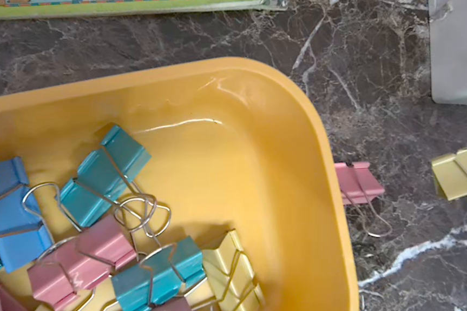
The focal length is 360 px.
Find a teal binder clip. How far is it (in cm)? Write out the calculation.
Pixel: (171, 270)
Endpoints: (118, 301), (201, 252)
Span in the image = √((201 - 118)² + (301 - 252)²) = 96 px
True span ≈ 5.1 cm
Depth = focal length × true span / span in the image = 360 × 5.1 / 96 = 19.1 cm
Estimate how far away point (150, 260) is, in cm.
20.9
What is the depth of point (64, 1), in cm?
20.4
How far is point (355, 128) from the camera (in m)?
0.263
